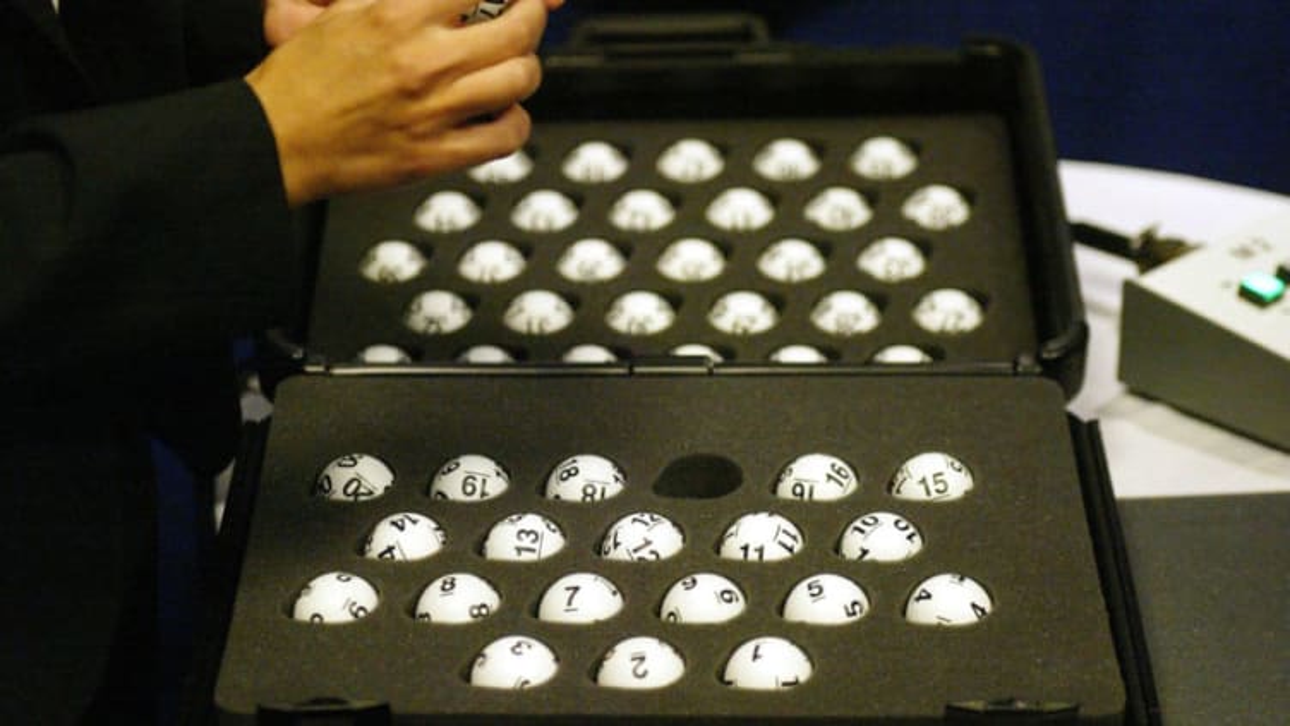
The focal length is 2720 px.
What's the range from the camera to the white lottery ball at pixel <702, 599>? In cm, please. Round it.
124 cm.
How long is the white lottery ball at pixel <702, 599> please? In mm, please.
40 mm.
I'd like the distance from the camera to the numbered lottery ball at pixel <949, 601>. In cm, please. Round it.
123 cm.
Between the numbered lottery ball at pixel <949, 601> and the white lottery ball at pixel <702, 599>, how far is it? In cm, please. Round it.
11 cm.
